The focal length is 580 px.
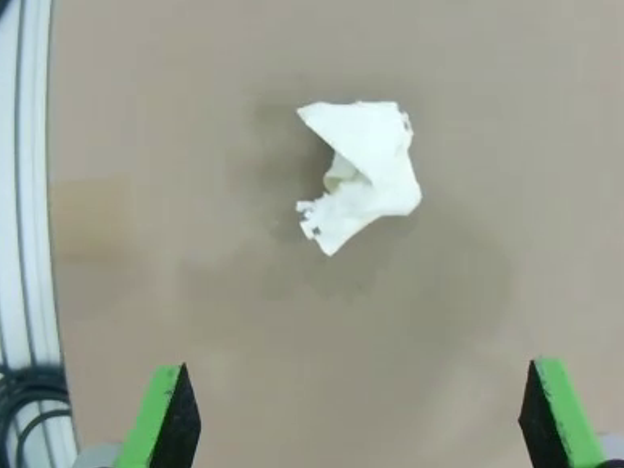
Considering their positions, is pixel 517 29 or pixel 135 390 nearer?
pixel 517 29

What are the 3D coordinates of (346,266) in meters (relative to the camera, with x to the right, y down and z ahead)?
(0.016, 0.016, 0.281)

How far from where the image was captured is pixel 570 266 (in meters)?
0.278

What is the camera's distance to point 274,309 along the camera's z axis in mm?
284

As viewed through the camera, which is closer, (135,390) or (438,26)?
(438,26)

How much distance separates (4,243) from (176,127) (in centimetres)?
24.4

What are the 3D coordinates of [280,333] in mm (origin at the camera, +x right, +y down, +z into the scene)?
(-16, 49, 286)

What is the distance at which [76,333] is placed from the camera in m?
0.289

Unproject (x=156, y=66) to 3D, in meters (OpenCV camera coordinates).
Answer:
(-0.078, -0.081, 0.274)

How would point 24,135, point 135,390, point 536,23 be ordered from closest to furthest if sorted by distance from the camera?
point 536,23 < point 135,390 < point 24,135

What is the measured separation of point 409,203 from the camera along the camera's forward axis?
0.862 ft

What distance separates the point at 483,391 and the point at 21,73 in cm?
40.4

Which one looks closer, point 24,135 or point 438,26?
point 438,26

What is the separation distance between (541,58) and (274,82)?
134 mm

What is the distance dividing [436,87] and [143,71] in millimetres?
144

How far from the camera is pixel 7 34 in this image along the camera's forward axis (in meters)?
0.416

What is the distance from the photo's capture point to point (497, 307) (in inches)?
11.08

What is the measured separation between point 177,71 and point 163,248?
0.087 metres

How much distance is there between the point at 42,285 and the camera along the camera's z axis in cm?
42.9

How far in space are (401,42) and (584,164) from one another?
0.112 m

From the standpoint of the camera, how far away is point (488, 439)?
289mm

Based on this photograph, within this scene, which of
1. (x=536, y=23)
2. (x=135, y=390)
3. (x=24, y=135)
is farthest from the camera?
(x=24, y=135)

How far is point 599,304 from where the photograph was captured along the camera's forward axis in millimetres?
280
